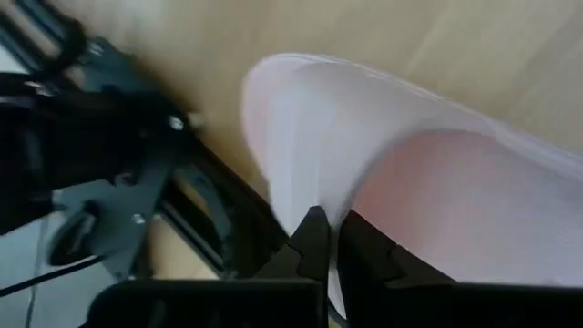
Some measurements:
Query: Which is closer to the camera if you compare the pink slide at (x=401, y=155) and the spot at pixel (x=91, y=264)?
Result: The pink slide at (x=401, y=155)
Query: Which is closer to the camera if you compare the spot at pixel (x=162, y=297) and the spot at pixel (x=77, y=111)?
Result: The spot at pixel (x=162, y=297)
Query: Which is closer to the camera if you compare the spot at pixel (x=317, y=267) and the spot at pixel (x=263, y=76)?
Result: The spot at pixel (x=317, y=267)
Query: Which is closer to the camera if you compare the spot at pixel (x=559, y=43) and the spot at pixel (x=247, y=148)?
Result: The spot at pixel (x=559, y=43)
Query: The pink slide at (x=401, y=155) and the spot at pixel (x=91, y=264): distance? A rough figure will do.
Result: Approx. 36 cm
